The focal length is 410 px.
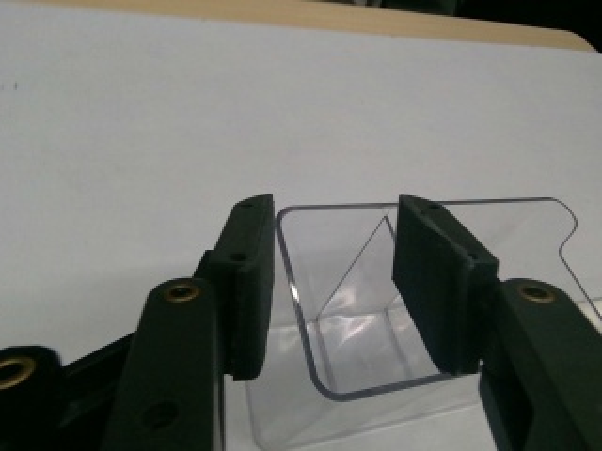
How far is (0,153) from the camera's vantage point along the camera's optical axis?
0.780ft

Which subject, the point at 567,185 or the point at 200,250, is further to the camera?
the point at 567,185

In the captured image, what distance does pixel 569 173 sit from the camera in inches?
14.33

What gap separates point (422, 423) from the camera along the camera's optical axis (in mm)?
205

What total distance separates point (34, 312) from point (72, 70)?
18.4 cm

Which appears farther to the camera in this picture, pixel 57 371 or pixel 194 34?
pixel 194 34

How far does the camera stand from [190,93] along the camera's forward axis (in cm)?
30.5

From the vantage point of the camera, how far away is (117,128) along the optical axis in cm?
26.9

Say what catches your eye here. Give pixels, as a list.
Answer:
- clear plastic box [358,333]

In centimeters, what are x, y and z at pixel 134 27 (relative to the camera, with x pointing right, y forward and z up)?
(-13.6, 33.5, 16.3)

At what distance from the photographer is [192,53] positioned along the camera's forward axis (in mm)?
334

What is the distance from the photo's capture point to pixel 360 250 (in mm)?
164

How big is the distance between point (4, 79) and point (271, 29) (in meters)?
0.22

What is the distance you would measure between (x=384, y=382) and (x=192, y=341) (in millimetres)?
175

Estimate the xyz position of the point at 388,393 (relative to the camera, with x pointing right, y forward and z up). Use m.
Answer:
(0.023, 0.107, -0.044)

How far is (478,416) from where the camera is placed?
0.21m

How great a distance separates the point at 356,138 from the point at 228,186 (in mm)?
116

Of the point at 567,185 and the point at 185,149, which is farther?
the point at 567,185
